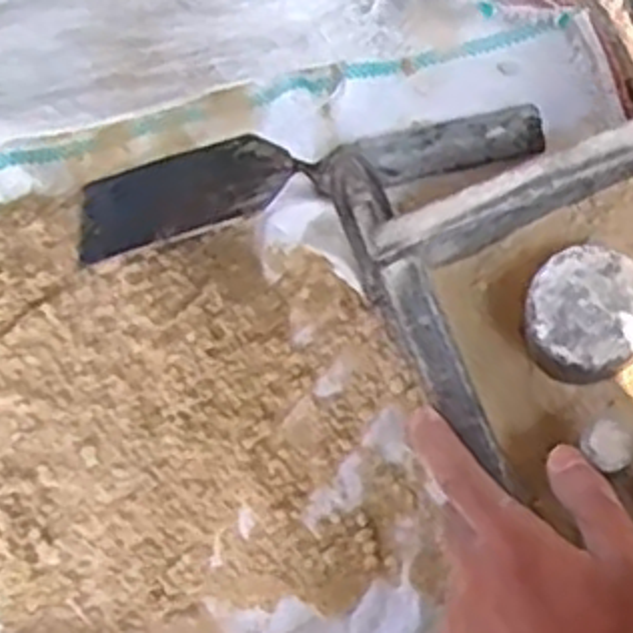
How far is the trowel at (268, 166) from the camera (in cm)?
63.7
